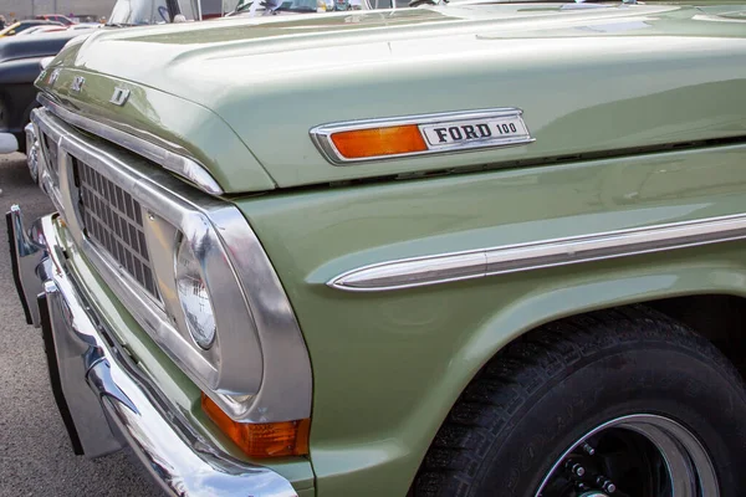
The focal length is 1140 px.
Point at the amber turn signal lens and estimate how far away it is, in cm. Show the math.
Location: (261, 434)
Endpoints: (203, 409), (307, 447)
Apparent size = √((307 − 203)² + (447 − 409)²) = 111 px
True size ≈ 16.6 cm
Distance = focal length × true size ÷ apparent size = 1140 × 16.6 ÷ 111 = 170.5 cm
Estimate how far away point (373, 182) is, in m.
1.670
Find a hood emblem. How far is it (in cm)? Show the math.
Location: (422, 136)
Endpoints: (315, 143), (526, 126)
Apparent size = √((526 − 315)² + (143 − 126)²) = 212 px
True size ≈ 31.2 cm
Distance = focal length × true size ÷ apparent size = 1140 × 31.2 ÷ 212 = 167.8 cm
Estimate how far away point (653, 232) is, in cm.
178.0
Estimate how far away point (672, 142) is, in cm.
181.5
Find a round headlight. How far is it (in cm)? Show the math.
Location: (194, 297)
Endpoints: (182, 236), (207, 348)
Apparent size = √((207 − 182)² + (348 − 236)²) = 115 px
True size ≈ 17.4 cm
Distance = focal length × true size ÷ apparent size = 1140 × 17.4 ÷ 115 = 172.5 cm
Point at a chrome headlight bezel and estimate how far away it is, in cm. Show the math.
Location: (230, 275)
Endpoints: (49, 111), (307, 416)
Apparent size = √((307 − 49)² + (416 − 111)²) = 399 px
True size ≈ 57.9 cm
Distance = focal length × true size ÷ apparent size = 1140 × 57.9 ÷ 399 = 165.4 cm
